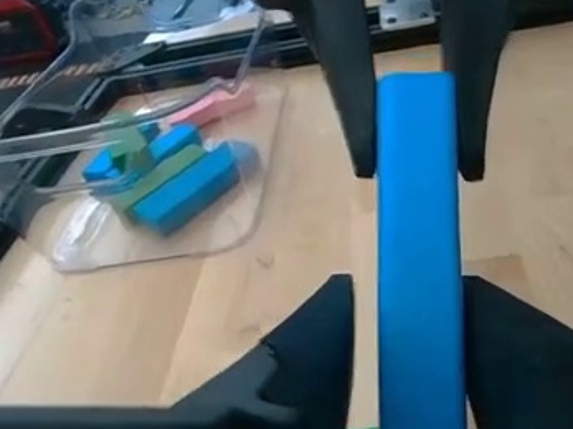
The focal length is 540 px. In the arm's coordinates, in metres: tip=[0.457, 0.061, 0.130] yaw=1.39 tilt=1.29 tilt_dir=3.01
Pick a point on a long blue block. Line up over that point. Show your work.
Long blue block: at (421, 243)
Spot straight below the gripper: (407, 308)
Offset right in the picture ~ 0.005 m
Offset up in the picture ~ -0.003 m
Picture right, in the arm's axes = (cos(yaw), sin(yaw)) = (cos(1.39), sin(1.39)) = (0.180, 0.984)
Picture up, in the arm's axes = (-sin(yaw), cos(yaw)) = (-0.984, 0.180)
Move = offset right * picture right + offset up * picture up = 0.005 * (0.180, 0.984) + (-0.003) * (-0.984, 0.180) = (0.004, 0.004) m
New position = tip + move = (0.457, 0.061) + (0.004, 0.004) = (0.461, 0.065) m
Distance to move = sqrt(0.004**2 + 0.004**2) = 0.006 m
Lined up already (within 0.02 m)? 0.006 < 0.02, so yes
